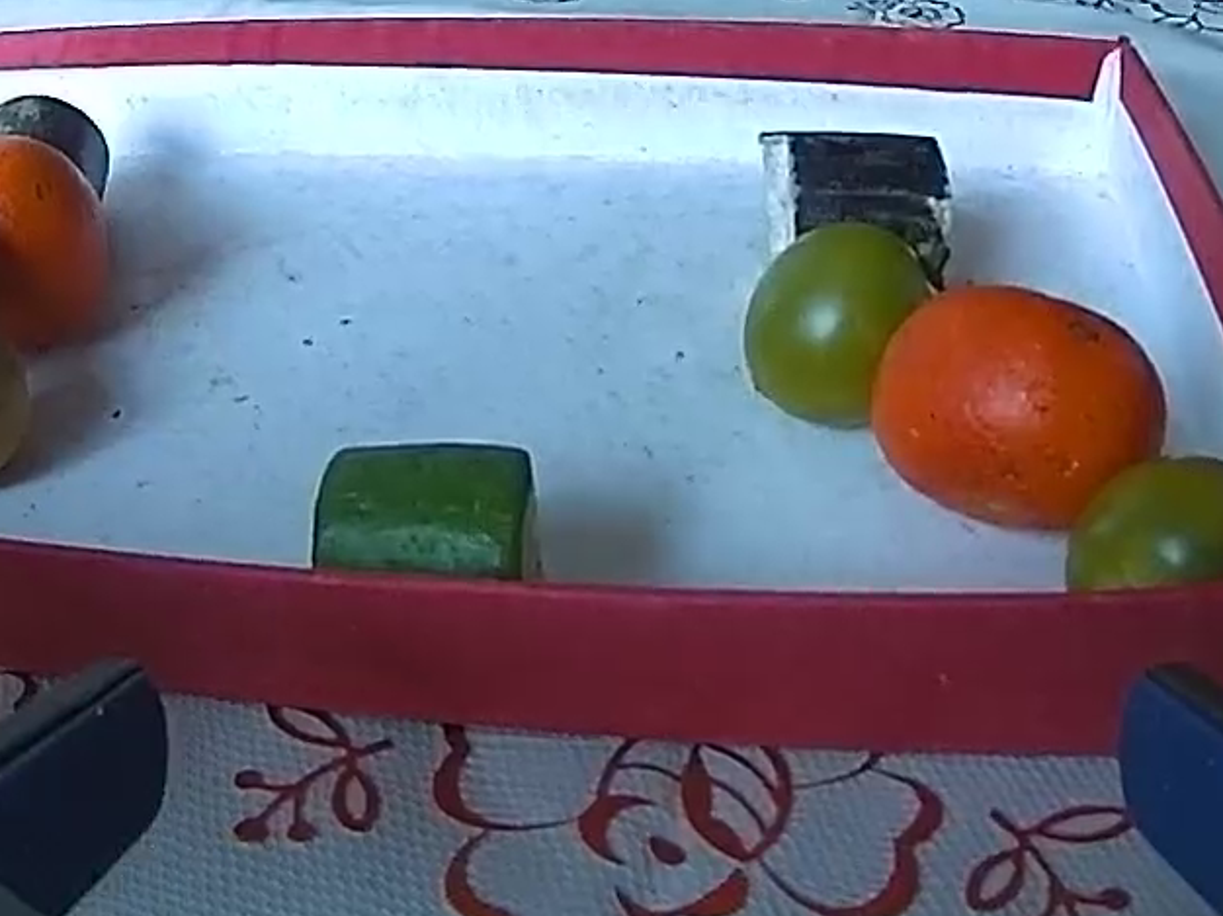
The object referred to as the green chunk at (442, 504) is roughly thirty millimetres long.
